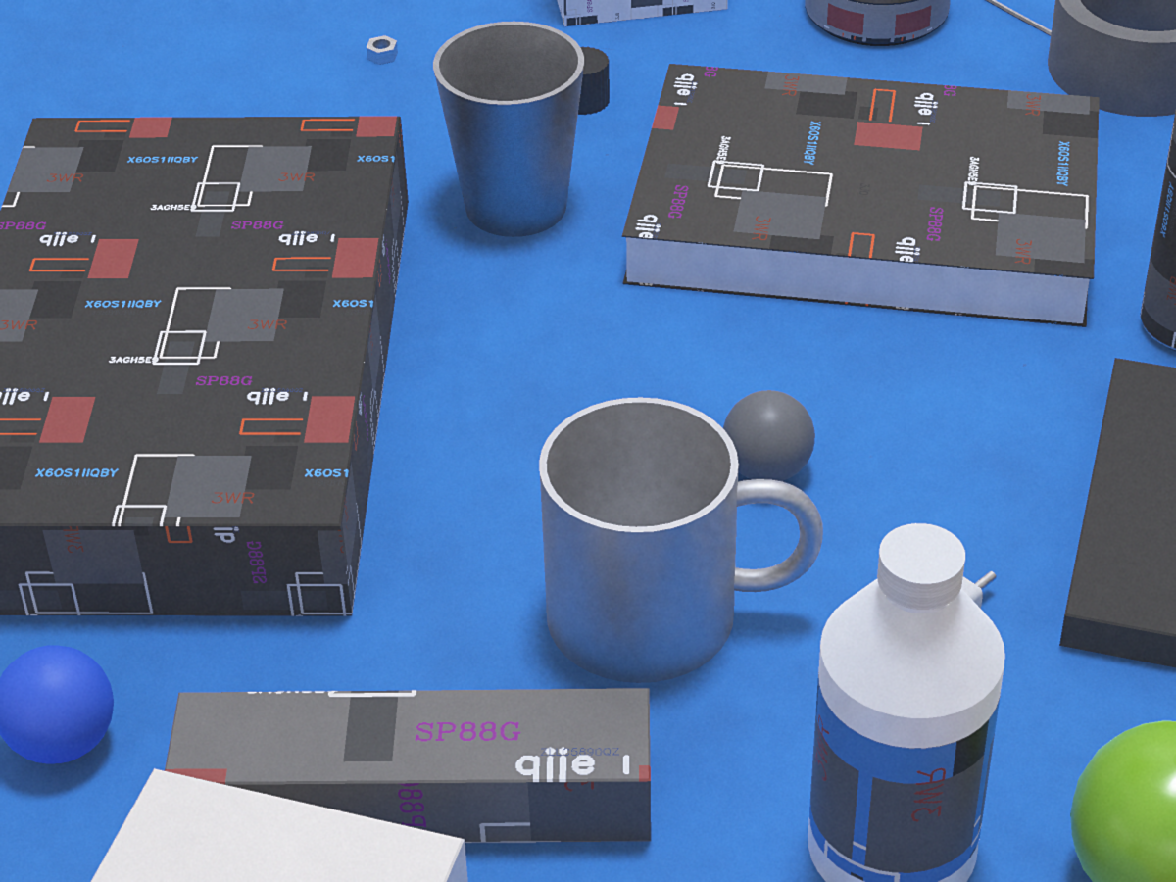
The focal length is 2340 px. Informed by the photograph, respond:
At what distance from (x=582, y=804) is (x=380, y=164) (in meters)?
0.404

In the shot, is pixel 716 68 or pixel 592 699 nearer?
pixel 592 699

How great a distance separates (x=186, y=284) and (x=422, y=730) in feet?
0.967

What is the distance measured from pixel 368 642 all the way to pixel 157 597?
9.5 centimetres

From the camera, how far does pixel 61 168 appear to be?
1191mm

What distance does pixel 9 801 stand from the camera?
957 mm

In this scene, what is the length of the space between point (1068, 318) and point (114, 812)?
52.7cm

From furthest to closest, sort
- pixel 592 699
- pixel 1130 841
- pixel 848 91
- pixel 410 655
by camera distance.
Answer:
pixel 848 91 → pixel 410 655 → pixel 592 699 → pixel 1130 841

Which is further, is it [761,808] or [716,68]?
[716,68]

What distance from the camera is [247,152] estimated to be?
1198 mm

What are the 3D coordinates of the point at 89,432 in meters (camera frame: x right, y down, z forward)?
(-0.221, -0.004, 1.040)

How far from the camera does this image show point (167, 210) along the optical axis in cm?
116.2

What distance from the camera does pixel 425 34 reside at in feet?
4.533

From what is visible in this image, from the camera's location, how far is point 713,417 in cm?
112.3

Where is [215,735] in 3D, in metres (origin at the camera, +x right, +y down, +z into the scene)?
(-0.148, 0.117, 0.930)

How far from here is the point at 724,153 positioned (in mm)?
1231

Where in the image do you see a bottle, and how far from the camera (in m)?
(905, 719), 0.833 m

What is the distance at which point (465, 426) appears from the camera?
1.122 meters
